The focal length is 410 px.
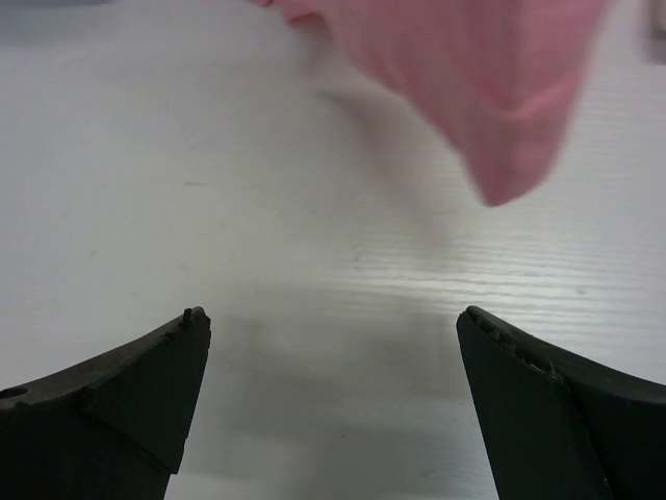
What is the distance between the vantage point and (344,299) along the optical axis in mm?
194

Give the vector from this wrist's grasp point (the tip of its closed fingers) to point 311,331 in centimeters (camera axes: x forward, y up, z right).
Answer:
(4.5, -1.4, -1.1)

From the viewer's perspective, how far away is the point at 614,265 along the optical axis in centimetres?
17.8

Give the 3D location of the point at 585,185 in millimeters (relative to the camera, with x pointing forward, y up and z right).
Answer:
(185, 31, 113)

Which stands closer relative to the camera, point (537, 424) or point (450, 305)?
point (537, 424)

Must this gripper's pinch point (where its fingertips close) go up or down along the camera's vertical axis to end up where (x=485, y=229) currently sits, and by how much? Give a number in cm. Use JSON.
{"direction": "up", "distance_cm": 3.4}

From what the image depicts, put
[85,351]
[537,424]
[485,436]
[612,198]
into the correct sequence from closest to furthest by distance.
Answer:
[537,424] → [485,436] → [612,198] → [85,351]

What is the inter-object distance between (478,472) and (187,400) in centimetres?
12.7

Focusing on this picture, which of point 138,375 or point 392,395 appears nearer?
point 138,375

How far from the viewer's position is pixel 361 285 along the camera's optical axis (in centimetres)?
19.4

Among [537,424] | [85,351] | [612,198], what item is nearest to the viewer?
[537,424]

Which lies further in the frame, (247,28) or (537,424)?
(247,28)

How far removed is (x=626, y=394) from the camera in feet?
0.23

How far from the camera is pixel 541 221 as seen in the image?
7.31 inches

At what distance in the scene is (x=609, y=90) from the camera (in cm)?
19.1

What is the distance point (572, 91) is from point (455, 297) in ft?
0.36

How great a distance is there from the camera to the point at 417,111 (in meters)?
0.20

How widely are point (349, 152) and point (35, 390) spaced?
16.1 centimetres

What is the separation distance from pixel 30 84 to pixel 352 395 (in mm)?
259

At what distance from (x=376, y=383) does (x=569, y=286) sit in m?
0.10

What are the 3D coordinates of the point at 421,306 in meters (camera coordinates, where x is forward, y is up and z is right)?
(0.188, -0.025, 0.039)

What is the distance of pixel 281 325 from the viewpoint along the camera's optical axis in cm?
19.7

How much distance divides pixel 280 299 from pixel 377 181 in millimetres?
74

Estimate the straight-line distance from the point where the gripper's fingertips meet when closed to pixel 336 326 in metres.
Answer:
0.04

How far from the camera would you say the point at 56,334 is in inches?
8.45

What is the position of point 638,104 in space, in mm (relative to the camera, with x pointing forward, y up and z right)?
(188, 69, 139)

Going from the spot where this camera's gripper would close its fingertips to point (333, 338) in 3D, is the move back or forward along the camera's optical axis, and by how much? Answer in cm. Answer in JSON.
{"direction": "forward", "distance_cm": 4.3}
